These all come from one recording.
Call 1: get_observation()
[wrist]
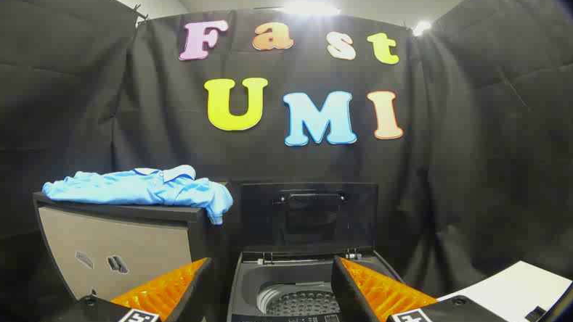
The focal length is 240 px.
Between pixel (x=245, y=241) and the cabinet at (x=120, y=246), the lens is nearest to the cabinet at (x=120, y=246).
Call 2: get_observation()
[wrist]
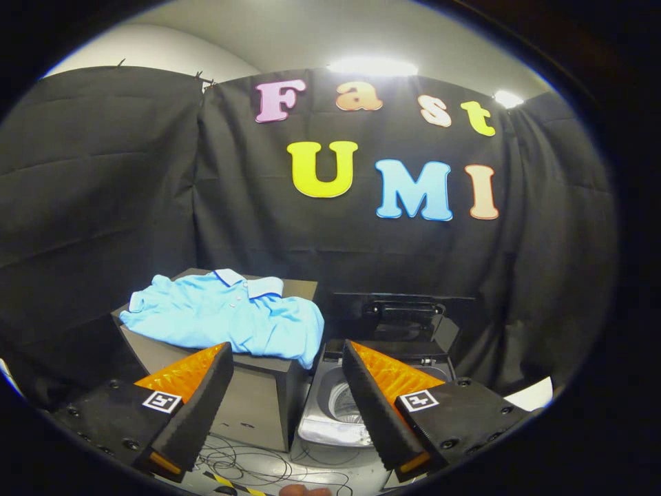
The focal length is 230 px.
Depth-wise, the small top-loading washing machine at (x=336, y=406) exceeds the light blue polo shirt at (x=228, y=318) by 13.1 centimeters.
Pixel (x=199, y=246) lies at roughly 94.8 centimeters from the camera.
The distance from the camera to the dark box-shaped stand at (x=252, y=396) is 28.3 centimeters.
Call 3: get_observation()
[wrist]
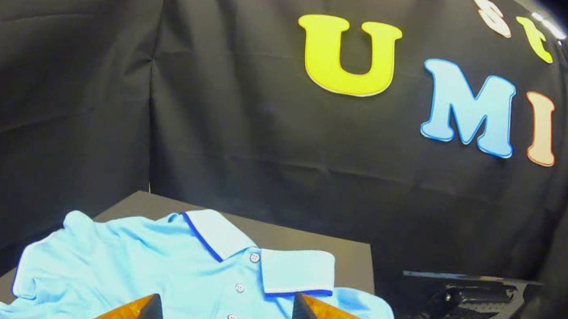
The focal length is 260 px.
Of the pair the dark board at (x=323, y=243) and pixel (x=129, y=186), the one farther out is pixel (x=129, y=186).
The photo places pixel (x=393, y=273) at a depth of 82.0 centimeters.
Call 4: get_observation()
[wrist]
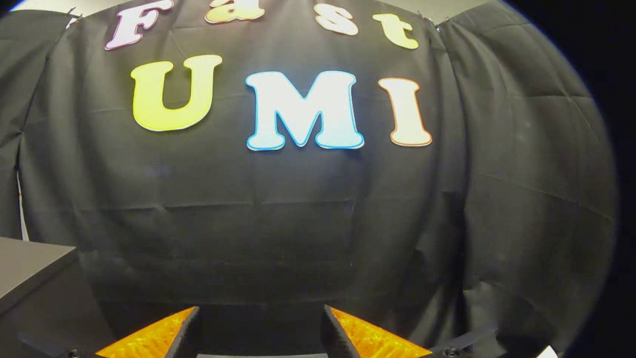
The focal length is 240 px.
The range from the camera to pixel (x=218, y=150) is 68.7 centimeters.
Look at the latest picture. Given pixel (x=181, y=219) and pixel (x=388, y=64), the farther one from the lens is pixel (x=388, y=64).
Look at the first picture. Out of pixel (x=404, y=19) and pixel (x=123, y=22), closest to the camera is pixel (x=123, y=22).
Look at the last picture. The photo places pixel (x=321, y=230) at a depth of 73.3 centimeters.
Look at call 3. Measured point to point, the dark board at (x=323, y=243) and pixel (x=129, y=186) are 69.0 centimeters apart.
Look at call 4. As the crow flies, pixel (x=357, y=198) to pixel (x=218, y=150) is 45.8 centimeters.
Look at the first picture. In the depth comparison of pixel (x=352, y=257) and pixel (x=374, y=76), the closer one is pixel (x=352, y=257).
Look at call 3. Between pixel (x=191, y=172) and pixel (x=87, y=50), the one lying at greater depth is pixel (x=191, y=172).
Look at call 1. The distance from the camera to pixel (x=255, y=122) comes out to 115.2 centimeters.
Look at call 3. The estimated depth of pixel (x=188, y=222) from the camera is 27.5 centimeters.
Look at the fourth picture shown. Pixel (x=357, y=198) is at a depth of 75.6 centimeters.
